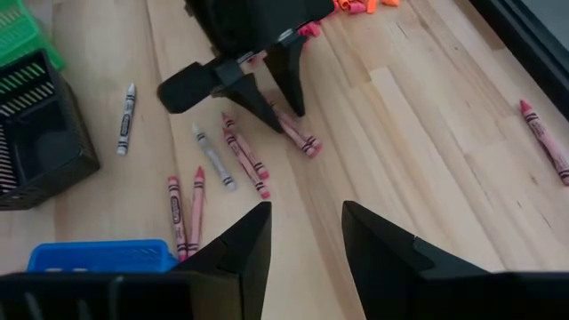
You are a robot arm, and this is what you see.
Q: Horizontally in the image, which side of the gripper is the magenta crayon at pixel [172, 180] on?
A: Left.
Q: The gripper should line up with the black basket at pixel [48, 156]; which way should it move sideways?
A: Left.
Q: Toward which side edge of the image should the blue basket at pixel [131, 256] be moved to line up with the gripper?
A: Right.
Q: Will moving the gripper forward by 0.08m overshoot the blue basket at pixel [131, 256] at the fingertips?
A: No.
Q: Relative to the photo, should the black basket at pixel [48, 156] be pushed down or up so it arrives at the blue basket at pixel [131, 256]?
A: Down.
